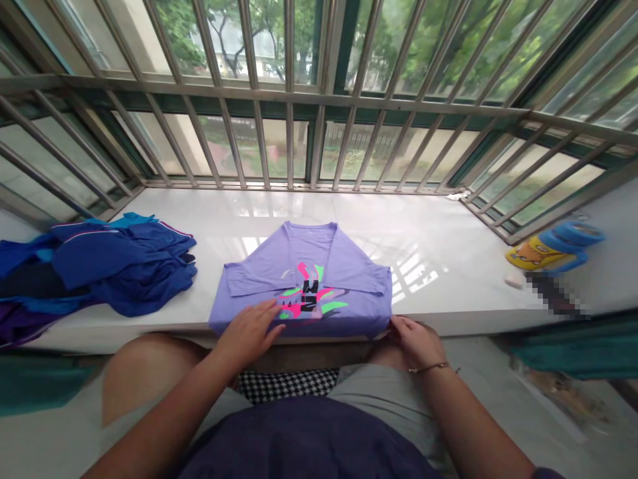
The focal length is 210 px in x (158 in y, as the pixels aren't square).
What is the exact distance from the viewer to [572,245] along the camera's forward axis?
0.575 meters

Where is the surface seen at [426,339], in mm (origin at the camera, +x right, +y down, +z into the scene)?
(235, 287, 466)

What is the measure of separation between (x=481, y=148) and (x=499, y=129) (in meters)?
0.104

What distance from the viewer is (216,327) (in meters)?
0.481

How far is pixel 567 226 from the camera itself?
0.570 m

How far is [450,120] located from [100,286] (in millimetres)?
1181

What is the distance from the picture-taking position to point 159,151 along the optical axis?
2026 millimetres

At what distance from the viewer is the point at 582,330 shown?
0.801m

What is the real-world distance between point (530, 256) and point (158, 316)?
105.9 centimetres

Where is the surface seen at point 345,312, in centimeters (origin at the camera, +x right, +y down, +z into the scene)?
(6.5, 24.0, 52.7)

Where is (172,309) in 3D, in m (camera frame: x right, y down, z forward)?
(-0.346, 0.218, 0.492)

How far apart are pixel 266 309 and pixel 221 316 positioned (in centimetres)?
11.1

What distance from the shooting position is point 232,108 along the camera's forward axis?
0.691 metres

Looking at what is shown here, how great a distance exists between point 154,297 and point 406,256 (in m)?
1.431

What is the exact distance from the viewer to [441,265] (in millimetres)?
1191

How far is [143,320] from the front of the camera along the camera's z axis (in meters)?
0.482

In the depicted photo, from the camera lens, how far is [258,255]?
62.8cm

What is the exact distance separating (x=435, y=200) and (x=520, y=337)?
0.896m
